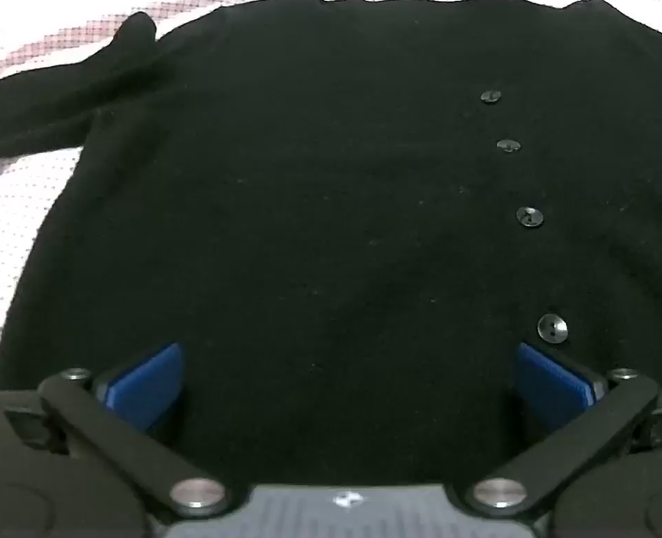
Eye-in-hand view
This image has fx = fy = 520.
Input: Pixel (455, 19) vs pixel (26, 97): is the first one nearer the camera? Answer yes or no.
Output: no
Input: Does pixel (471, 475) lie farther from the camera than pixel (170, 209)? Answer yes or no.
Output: no
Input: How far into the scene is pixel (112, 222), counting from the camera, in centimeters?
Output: 22.0 cm
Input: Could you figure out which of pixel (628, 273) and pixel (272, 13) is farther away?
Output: pixel (272, 13)
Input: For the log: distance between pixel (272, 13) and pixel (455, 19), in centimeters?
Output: 14.5 cm
